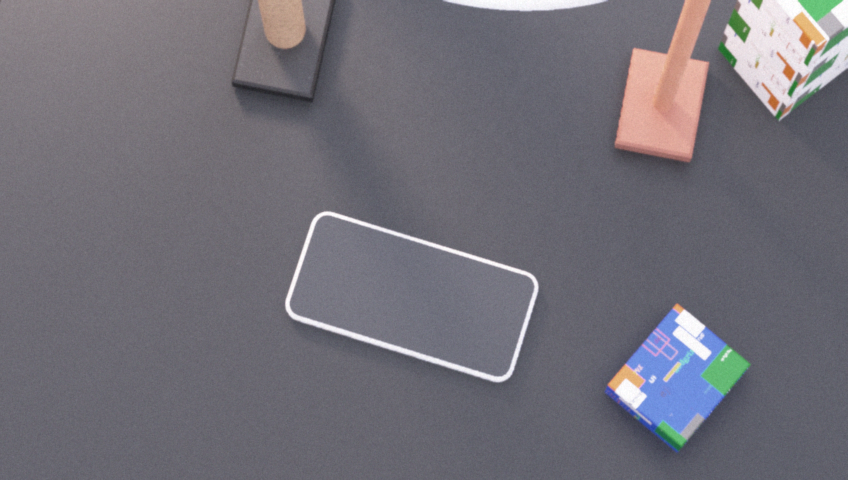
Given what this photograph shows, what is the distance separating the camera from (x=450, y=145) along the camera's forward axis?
1602mm

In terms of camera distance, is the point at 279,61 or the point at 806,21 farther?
the point at 279,61

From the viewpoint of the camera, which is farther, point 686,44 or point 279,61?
point 279,61

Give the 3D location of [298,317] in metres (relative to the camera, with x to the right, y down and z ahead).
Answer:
(-0.083, 0.051, 1.568)

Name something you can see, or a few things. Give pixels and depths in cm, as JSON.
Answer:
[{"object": "phone", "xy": [412, 296], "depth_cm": 157.1}]

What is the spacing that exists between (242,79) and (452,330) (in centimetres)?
22.2

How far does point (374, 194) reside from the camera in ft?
5.232

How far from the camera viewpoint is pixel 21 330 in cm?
157.4

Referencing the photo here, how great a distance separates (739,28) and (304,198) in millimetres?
311

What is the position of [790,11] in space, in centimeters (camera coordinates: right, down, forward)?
(22.5, -14.0, 145.0)

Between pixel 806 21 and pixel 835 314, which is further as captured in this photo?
pixel 835 314

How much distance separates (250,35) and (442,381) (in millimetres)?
269

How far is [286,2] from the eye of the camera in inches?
59.54

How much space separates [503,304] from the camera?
5.149 feet

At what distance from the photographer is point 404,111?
1.608m

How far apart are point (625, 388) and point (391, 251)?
181 millimetres

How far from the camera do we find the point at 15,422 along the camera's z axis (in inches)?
61.44

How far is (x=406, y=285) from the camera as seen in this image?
5.159ft
